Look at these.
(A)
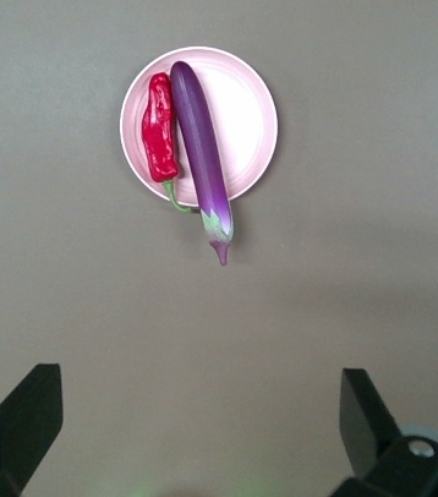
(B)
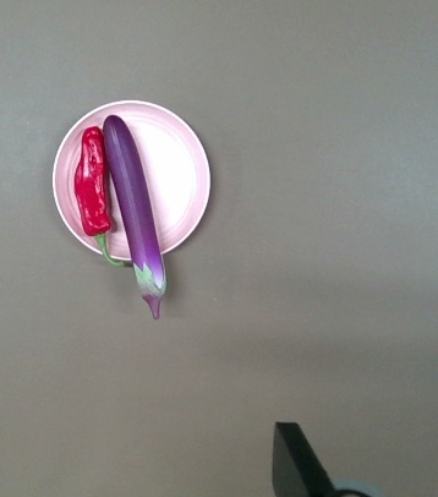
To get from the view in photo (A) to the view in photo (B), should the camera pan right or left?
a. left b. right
b

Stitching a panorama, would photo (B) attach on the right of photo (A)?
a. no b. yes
b

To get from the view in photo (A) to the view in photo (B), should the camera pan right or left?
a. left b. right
b

